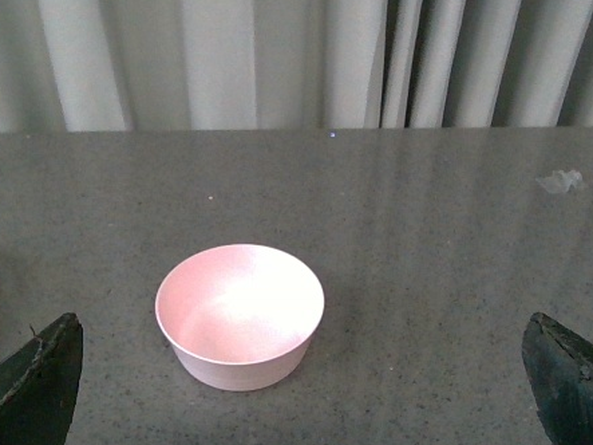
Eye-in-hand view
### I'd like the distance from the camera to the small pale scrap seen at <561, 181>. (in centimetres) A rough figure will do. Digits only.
63

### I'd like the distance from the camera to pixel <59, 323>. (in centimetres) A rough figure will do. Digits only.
9

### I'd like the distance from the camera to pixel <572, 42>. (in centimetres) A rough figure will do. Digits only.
66

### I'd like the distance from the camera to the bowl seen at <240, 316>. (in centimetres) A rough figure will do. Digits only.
43

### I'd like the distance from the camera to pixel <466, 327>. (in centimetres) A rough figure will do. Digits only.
43

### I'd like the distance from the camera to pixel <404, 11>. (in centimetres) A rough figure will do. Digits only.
62

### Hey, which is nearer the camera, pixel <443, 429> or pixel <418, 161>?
pixel <443, 429>

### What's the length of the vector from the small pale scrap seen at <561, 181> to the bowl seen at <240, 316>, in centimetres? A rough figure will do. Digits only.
42

